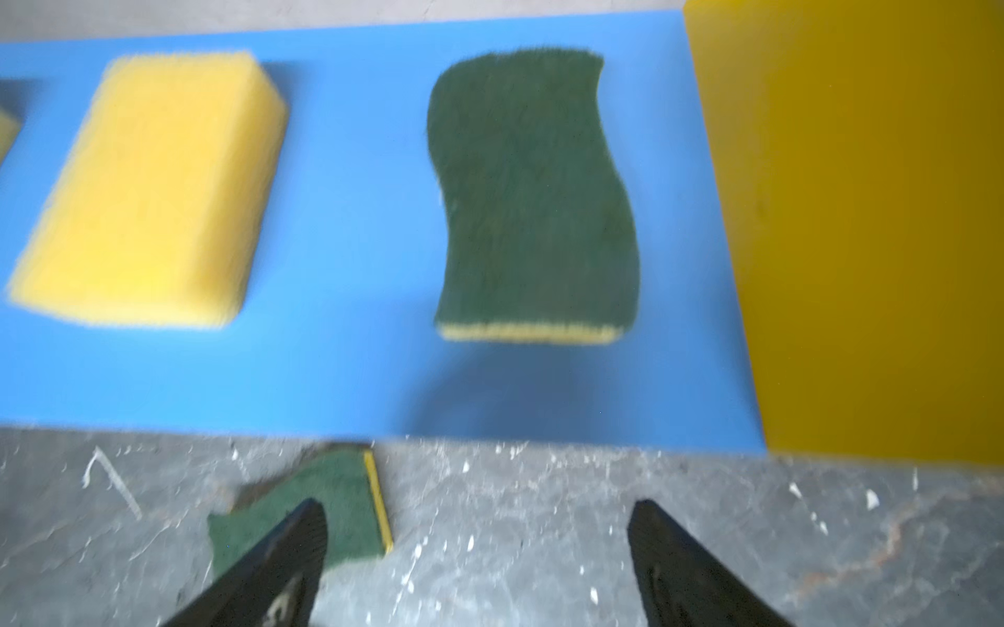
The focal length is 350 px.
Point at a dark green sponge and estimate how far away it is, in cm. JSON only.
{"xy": [542, 255], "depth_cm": 11.7}
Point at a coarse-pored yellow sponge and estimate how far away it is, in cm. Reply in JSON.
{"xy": [137, 253], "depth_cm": 12.8}
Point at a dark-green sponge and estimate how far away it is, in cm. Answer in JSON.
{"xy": [336, 477], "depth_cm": 24.1}
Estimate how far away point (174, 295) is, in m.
0.124
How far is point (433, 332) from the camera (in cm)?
13.9
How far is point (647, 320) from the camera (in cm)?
13.4
